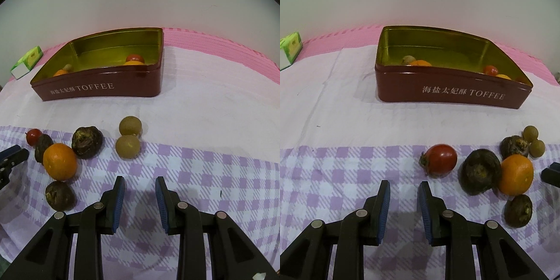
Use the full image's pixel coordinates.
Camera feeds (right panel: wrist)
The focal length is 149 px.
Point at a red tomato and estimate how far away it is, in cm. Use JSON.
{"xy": [440, 161], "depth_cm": 12.0}
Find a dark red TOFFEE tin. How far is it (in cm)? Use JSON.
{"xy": [451, 91], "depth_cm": 16.5}
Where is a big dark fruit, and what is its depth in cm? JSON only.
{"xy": [480, 171], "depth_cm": 11.5}
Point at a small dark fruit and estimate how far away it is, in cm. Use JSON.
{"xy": [519, 210], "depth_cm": 9.8}
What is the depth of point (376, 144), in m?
0.15
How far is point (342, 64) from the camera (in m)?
0.23
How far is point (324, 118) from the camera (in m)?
0.16
